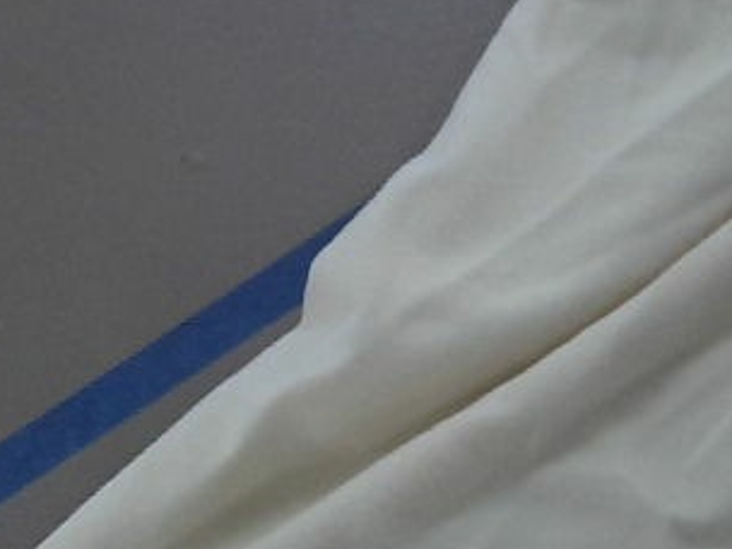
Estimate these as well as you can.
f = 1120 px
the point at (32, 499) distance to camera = 7.4 in
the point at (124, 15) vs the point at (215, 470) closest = the point at (215, 470)
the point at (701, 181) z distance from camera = 7.8 in
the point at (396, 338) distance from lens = 7.4 in
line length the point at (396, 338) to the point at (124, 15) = 3.7 in
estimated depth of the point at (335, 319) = 7.5 in
